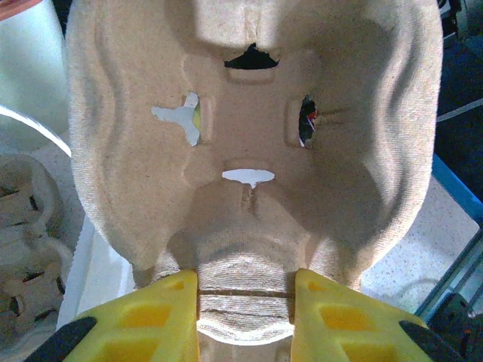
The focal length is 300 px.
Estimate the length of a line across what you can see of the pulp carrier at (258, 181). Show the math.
Real size ≈ 9.7 cm
Edge pixels: (75, 181), (429, 181)
Size in pixels = 429 − 75 = 354 px
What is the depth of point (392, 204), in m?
0.082
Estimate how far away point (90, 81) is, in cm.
7.9
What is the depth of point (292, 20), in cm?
10.1
